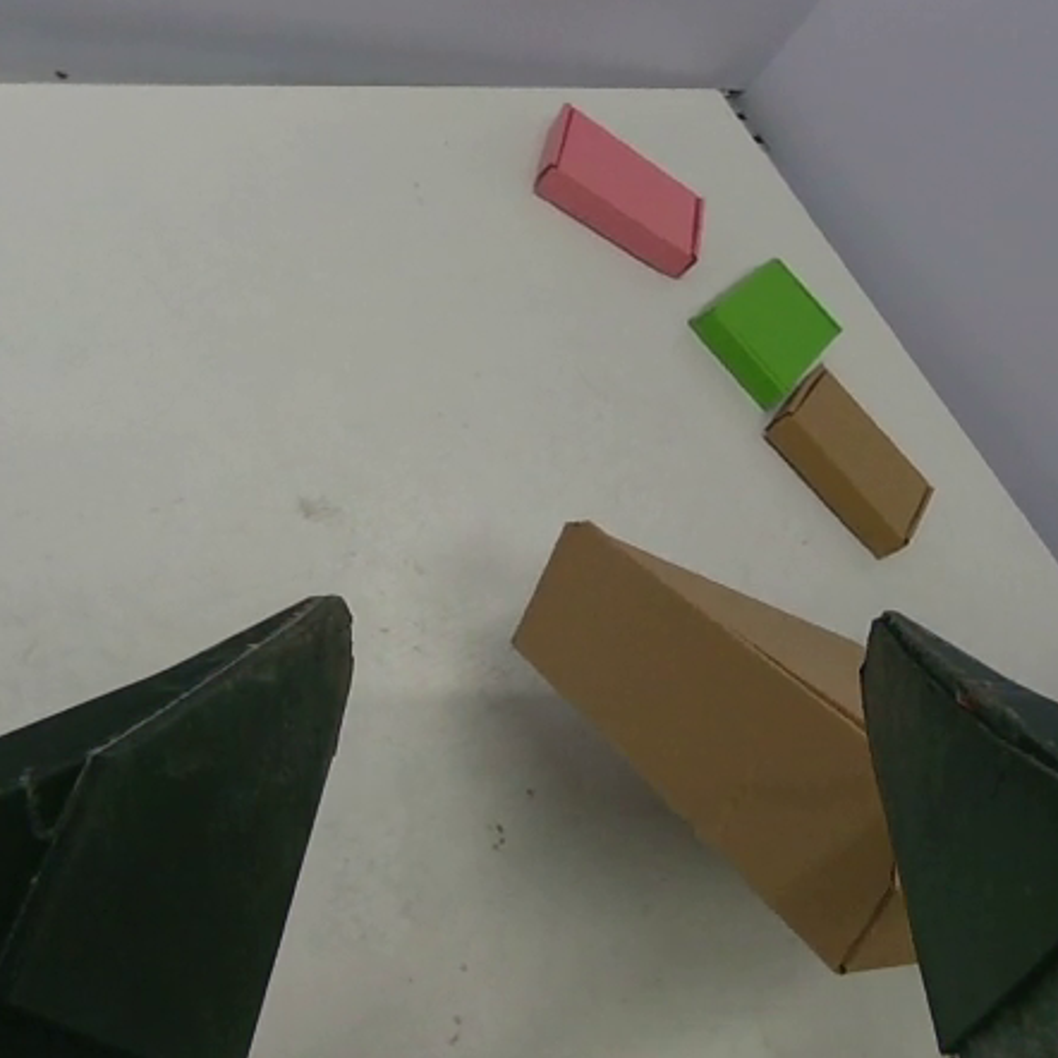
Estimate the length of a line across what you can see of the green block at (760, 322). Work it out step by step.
True span ≈ 8.5 cm
Endpoints: (731, 289), (805, 373)
Span in the image = √((805 - 731)² + (373 - 289)²) = 112 px
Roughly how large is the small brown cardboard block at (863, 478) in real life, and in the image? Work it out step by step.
True span ≈ 13.2 cm
Endpoints: (792, 398), (912, 532)
Span in the image = √((912 - 792)² + (532 - 398)²) = 180 px
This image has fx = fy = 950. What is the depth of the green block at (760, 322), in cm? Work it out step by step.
Depth = focal length × true span / span in the image = 950 × 8.5 / 112 = 72.1 cm
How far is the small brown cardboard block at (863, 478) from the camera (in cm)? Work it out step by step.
Depth = focal length × true span / span in the image = 950 × 13.2 / 180 = 69.7 cm
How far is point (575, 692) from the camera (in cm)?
34.0
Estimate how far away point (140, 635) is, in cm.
37.2
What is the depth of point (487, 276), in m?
0.591
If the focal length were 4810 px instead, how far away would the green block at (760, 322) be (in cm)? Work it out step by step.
Depth = focal length × true span / span in the image = 4810 × 8.5 / 112 = 365.0 cm
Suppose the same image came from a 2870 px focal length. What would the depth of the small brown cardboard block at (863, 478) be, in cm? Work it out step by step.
Depth = focal length × true span / span in the image = 2870 × 13.2 / 180 = 210.5 cm
